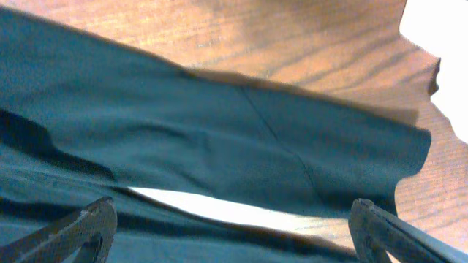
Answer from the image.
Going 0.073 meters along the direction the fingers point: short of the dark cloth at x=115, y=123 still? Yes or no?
Yes

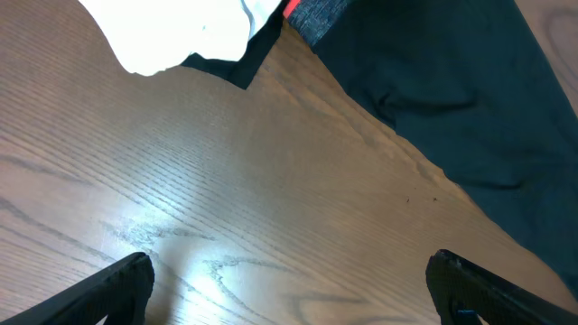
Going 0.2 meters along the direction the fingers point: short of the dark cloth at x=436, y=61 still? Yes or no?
Yes

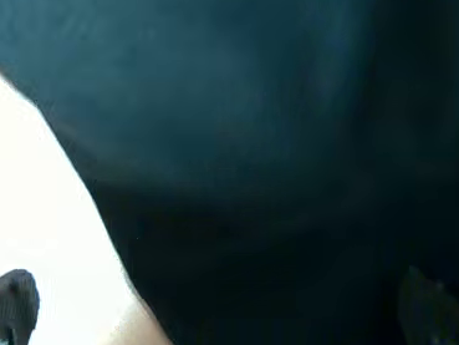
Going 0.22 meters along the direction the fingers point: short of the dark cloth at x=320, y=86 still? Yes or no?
No

